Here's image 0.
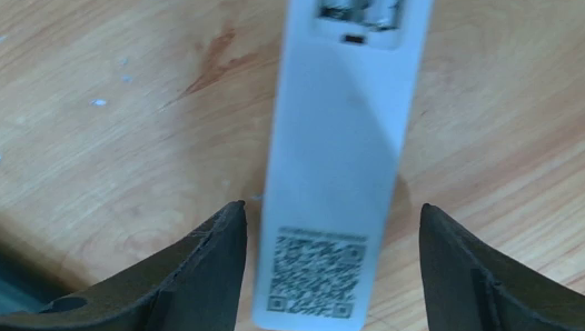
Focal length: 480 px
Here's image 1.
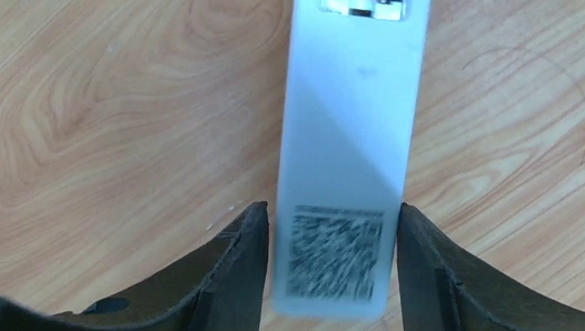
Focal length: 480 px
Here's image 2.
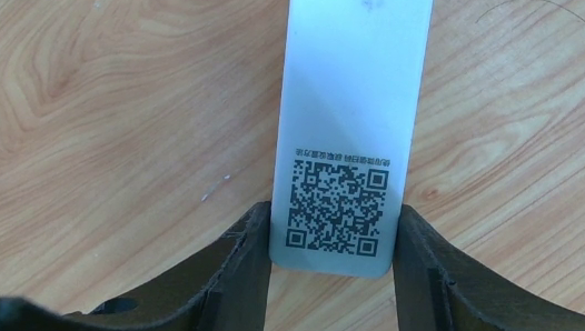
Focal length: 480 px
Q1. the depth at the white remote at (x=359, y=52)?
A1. 4.6 in

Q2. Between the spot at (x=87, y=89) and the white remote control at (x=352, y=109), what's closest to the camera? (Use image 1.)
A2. The white remote control at (x=352, y=109)

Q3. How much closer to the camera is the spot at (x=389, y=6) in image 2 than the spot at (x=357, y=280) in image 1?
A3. 1.0 in

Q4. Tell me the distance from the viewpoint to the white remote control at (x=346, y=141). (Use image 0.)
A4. 4.8 in

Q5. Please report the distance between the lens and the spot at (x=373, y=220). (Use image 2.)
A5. 5.1 in

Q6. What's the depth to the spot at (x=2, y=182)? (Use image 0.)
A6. 5.9 in

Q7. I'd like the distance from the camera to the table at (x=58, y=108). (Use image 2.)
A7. 6.0 in

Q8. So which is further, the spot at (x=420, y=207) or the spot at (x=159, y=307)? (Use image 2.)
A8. The spot at (x=420, y=207)

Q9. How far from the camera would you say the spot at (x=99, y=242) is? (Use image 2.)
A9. 6.4 in

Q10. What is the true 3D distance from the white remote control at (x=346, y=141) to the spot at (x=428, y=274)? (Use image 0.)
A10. 1.7 in

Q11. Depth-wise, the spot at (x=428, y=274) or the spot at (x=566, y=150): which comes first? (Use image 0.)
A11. The spot at (x=428, y=274)

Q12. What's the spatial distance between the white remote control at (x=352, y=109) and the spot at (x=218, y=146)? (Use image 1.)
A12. 2.1 in

